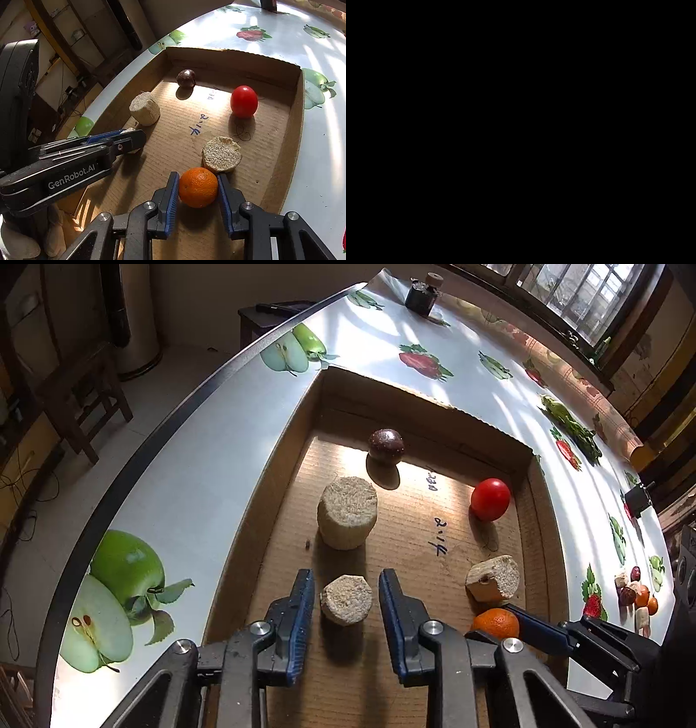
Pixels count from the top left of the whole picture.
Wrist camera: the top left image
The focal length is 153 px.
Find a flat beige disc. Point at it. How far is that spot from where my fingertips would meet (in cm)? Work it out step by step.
Where the fingertips would meet: pixel (197, 178), depth ≈ 12.9 cm
Flat beige disc: pixel (221, 154), depth ≈ 11.7 cm
Forward = object depth − fingertip depth = 11.7 − 12.9 = -1.2 cm
Right of the fingertips ≈ 1.9 cm
Down from the fingertips ≈ -2.2 cm
Total distance = √(forward² + right² + down²) = √((-1.2)² + 1.9² + (-2.2)²) = 3.1 cm
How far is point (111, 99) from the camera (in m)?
0.217
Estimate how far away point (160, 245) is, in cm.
11.0
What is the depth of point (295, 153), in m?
0.091
